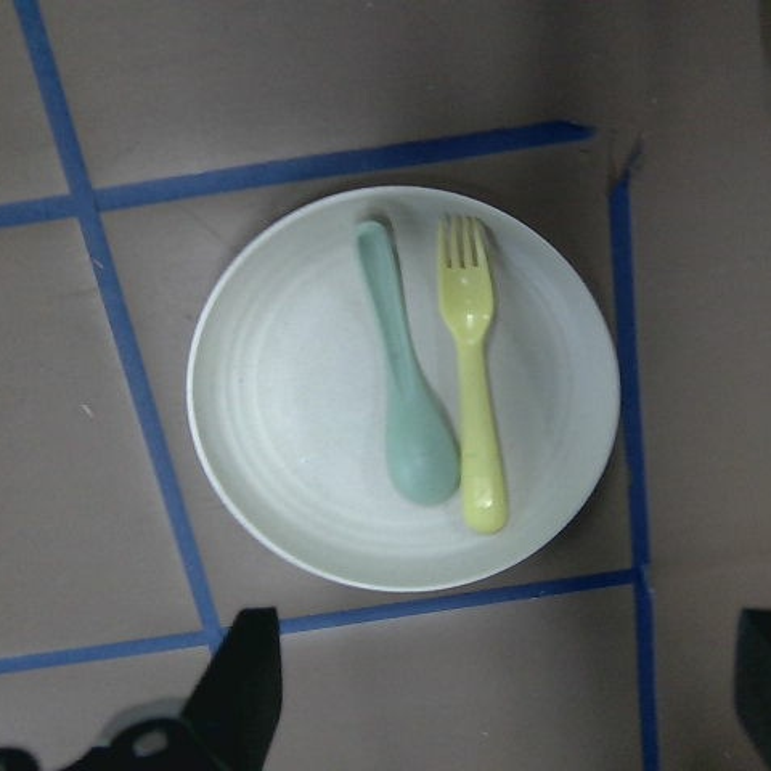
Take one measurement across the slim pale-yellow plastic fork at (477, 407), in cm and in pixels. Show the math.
Physical span: about 15.9 cm
Opposite edges: (458, 218), (490, 532)
Span in pixels = sqrt((490 - 458)^2 + (532 - 218)^2) = 316 px
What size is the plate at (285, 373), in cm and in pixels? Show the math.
Physical span: about 21.0 cm
Opposite edges: (187, 388), (617, 388)
Span in pixels = 617 - 187 = 430 px
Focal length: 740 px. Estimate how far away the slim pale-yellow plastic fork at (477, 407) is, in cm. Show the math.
Distance from the camera = focal length * physical span / span in pixels = 740 * 15.9 / 316 = 37.2 cm
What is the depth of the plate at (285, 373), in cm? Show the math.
Distance from the camera = focal length * physical span / span in pixels = 740 * 21.0 / 430 = 36.1 cm
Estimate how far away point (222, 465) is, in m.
0.369
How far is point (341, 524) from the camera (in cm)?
39.7
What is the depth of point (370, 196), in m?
0.338
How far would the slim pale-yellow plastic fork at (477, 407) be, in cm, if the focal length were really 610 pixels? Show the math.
Distance from the camera = focal length * physical span / span in pixels = 610 * 15.9 / 316 = 30.7 cm
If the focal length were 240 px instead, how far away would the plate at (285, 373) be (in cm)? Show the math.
Distance from the camera = focal length * physical span / span in pixels = 240 * 21.0 / 430 = 11.7 cm
